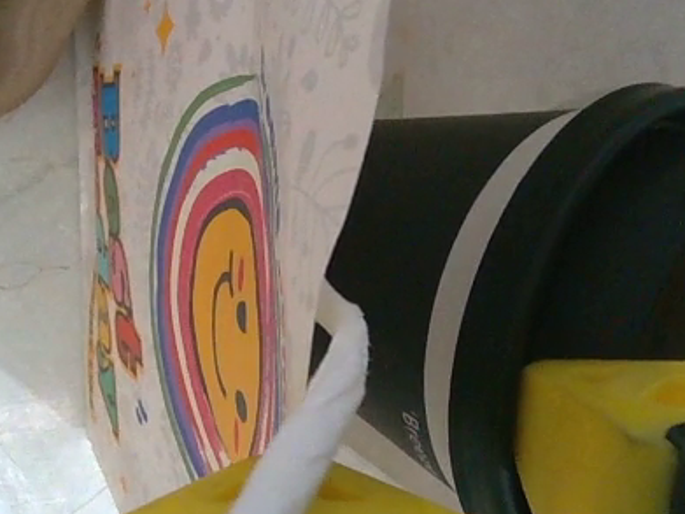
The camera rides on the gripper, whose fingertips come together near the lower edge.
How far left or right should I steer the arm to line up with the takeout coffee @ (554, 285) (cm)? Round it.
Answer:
4 cm right
